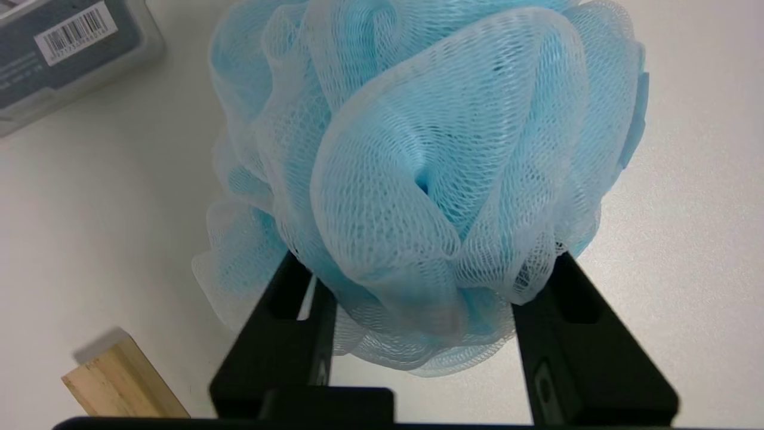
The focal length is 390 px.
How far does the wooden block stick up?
Approximately 0.6in
